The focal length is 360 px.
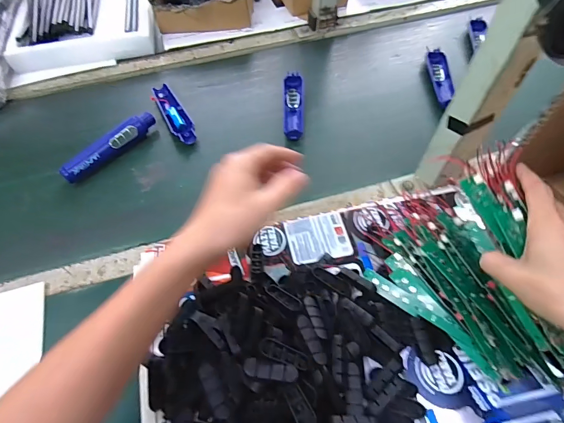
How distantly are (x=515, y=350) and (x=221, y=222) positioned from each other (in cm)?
33.2

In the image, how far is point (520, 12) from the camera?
0.33m

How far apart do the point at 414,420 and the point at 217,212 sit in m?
0.28

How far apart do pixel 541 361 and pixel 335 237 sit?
248mm

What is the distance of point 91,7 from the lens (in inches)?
30.31

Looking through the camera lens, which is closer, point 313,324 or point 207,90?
point 313,324

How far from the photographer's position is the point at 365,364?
0.40 m

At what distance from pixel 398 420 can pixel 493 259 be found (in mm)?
179

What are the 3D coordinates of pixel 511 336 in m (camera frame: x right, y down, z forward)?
(0.236, 0.129, 0.395)

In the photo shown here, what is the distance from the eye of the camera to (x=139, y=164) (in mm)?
571

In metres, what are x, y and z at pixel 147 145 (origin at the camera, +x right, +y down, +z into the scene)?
(-0.231, -0.113, 0.594)

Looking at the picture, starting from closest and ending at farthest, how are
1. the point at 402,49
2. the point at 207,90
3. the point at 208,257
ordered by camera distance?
the point at 208,257
the point at 207,90
the point at 402,49

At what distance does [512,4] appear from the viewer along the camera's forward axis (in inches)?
13.12

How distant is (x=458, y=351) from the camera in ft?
1.35

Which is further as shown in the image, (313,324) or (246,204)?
(313,324)

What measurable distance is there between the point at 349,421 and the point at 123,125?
52.3cm

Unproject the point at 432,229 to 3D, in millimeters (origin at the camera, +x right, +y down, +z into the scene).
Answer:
(176, 20, 437)

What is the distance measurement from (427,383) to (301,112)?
17.48 inches

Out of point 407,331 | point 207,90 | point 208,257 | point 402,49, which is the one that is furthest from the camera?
point 402,49

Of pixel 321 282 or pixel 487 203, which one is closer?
pixel 487 203

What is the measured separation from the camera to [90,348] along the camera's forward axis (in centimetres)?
24.7

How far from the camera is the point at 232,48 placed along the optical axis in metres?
0.75

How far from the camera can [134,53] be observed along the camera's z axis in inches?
28.42
